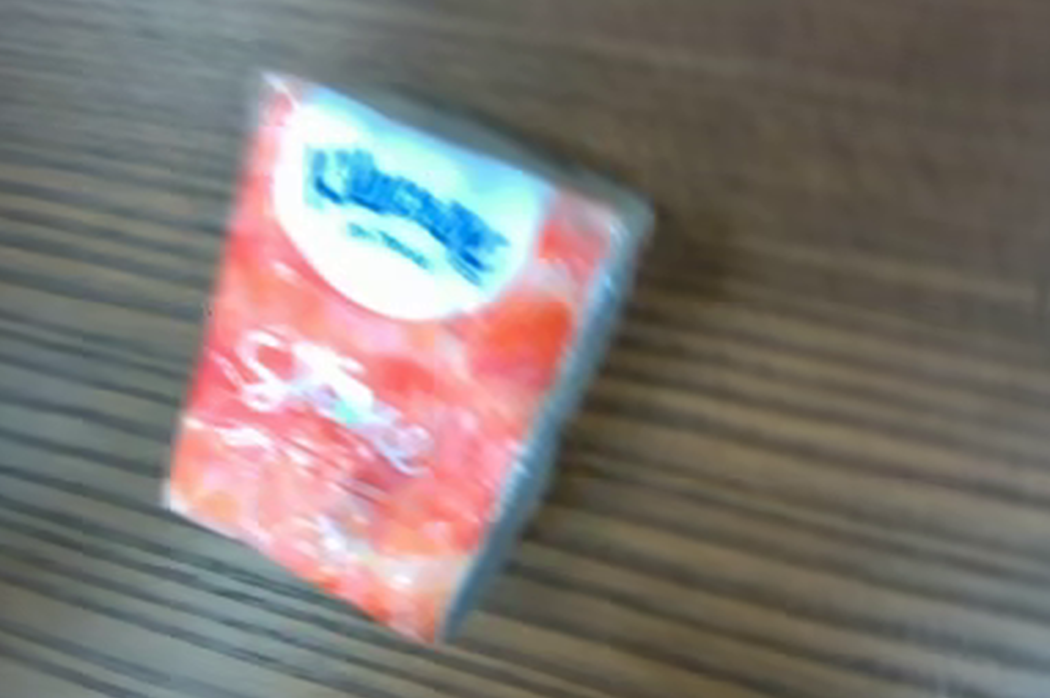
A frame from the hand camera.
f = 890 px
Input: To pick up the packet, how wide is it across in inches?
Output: 2.2
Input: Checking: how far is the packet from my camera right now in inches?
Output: 4.7
